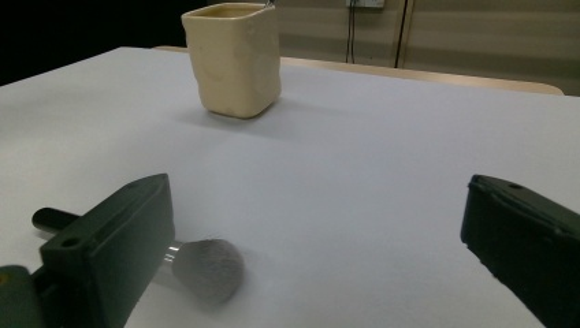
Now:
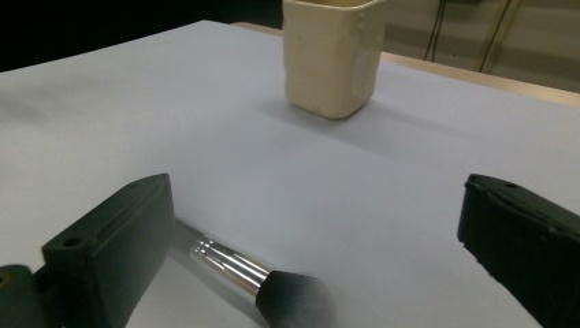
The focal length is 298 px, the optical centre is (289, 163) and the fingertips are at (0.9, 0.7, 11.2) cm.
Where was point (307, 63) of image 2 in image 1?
[212, 70]
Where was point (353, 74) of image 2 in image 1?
[255, 75]
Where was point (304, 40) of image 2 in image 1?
[205, 49]
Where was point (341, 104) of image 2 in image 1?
[249, 103]
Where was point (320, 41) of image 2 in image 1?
[219, 49]
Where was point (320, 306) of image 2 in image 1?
[223, 258]
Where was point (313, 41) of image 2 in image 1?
[214, 50]
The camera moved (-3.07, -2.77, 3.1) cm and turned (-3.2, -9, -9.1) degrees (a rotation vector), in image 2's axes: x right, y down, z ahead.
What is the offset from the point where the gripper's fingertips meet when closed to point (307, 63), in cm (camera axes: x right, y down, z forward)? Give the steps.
In image 1: (212, 70)
Lens distortion: small
With the camera's turn undone = (212, 70) rotated by (3.2, 9, 9.1) degrees = (276, 47)
Parallax in x = 276 − 307 = -31 px
Pixels from centre = 276 − 289 = -13 px
Depth = (focal length × move right − pixels from centre × move ahead) / parallax = (298 × (-3.07) − (-13) × 3.1) / (-31) = (-914.86 − (-40.3)) / (-31) = -874.56 / (-31) = 28.2 cm
Right of the camera = (x − centre x) × depth / focal length = (307 − 289) × 28.2 / 298 = 1.7 cm
Down from the camera = (y − centre y) × depth / focal length = (63 − 163) × 28.2 / 298 = -9.5 cm
Offset = (right, down, depth) − fingertips = (1.7, -9.5, 28.2) − (0.9, 0.7, 11.2) = (0.8, -10.2, 17.0) cm
Between the fingers? no
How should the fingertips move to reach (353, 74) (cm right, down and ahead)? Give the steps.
In image 1: (255, 75)
Lens distortion: small
With the camera's turn undone = (255, 75) rotated by (3.2, 9, 9.1) degrees = (317, 56)
Parallax in x = 317 − 353 = -36 px
Pixels from centre = 317 − 289 = 28 px
Depth = (focal length × move right − pixels from centre × move ahead) / parallax = (298 × (-3.07) − 28 × 3.1) / (-36) = (-914.86 − 86.8) / (-36) = -1001.66 / (-36) = 27.8 cm
Right of the camera = (x − centre x) × depth / focal length = (353 − 289) × 27.8 / 298 = 6.0 cm
Down from the camera = (y − centre y) × depth / focal length = (74 − 163) × 27.8 / 298 = -8.3 cm
Offset = (right, down, depth) − fingertips = (6.0, -8.3, 27.8) − (0.9, 0.7, 11.2) = (5.1, -9.0, 16.6) cm
Between the fingers? no
